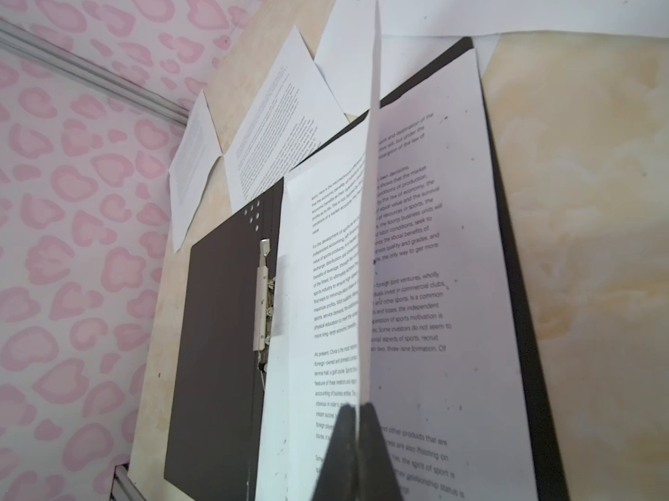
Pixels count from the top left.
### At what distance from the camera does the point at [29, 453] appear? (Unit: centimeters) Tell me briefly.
The distance between the lens and the point at [29, 453] is 57 cm.

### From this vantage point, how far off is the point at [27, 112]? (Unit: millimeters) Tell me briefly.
From where the picture was taken, the point at [27, 112] is about 644 mm away.

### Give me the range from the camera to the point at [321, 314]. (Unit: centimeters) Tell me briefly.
Along the camera's viewing axis, the point at [321, 314] is 25 cm out.

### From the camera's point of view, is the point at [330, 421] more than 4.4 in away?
Yes

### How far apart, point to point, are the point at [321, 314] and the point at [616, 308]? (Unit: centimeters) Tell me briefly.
A string stretched from the point at [321, 314] to the point at [616, 308] would measure 18 cm.

